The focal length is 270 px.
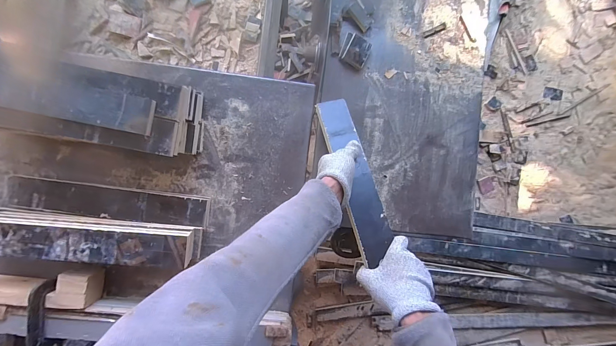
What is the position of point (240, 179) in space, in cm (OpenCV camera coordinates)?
(-15.1, 1.4, 60.3)

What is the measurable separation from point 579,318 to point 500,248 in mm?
699

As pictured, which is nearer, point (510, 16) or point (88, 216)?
point (88, 216)

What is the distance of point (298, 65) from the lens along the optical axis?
1086 mm

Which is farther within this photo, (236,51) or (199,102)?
(236,51)

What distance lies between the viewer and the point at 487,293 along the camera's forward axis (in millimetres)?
1402

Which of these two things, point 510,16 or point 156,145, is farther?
point 510,16

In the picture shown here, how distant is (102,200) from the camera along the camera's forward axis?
56.0cm

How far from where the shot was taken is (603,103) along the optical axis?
4.573 feet

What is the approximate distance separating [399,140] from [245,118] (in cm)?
35.1

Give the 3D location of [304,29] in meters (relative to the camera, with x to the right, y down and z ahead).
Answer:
(-0.017, -0.583, 1.103)

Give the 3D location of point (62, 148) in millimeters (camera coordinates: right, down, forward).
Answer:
(-524, -53, 575)

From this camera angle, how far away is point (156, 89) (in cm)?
48.3

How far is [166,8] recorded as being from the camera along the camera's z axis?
65.8 centimetres

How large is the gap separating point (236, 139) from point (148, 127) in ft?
0.579

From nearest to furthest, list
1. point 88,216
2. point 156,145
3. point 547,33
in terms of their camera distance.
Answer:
point 156,145
point 88,216
point 547,33

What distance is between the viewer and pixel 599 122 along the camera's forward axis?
1.416m

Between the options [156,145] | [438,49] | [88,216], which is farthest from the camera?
[438,49]

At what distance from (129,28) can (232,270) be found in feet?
2.189

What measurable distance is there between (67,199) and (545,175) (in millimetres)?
1946

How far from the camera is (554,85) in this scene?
1391 mm

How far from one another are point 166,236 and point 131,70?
1.211 ft

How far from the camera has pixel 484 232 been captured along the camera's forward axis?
1344 millimetres
